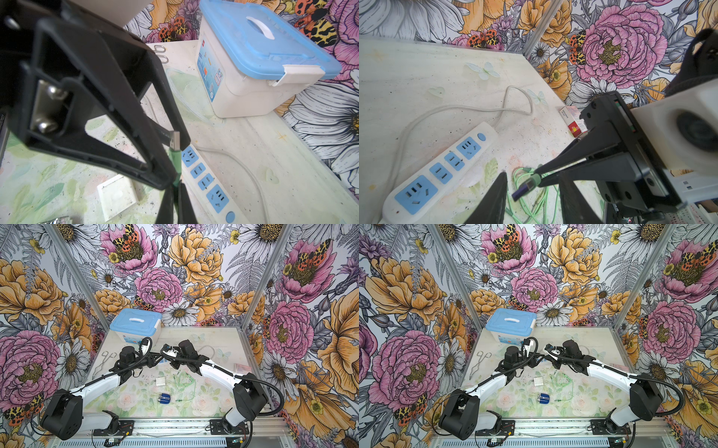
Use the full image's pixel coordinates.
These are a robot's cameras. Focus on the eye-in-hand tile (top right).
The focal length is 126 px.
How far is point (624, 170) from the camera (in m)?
0.102
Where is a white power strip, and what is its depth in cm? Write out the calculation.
Pixel: (440, 172)
Edges: (426, 164), (448, 189)
Apparent size = sqrt((448 - 426)^2 + (189 - 164)^2) = 33 px
True size ≈ 5.0 cm
Distance from the camera = focal length * true size / apparent size = 126 * 5.0 / 33 = 19.1 cm
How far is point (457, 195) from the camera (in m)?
0.219
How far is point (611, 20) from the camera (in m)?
0.572
